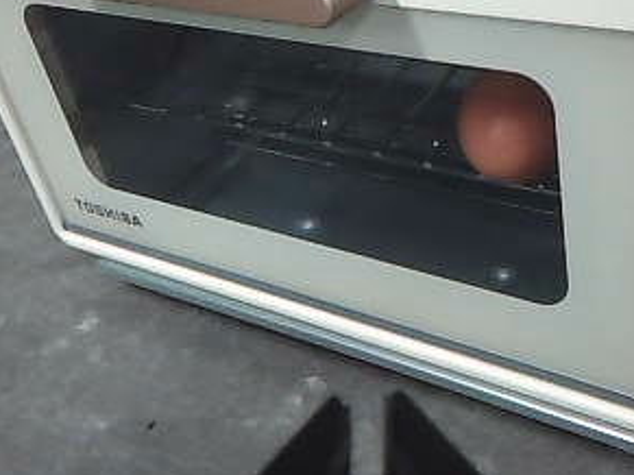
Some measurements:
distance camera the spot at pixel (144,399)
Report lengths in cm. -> 42.2 cm
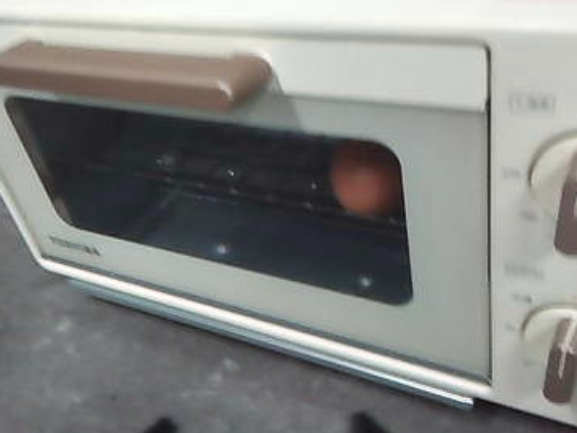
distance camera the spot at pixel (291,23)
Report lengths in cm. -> 25.7 cm
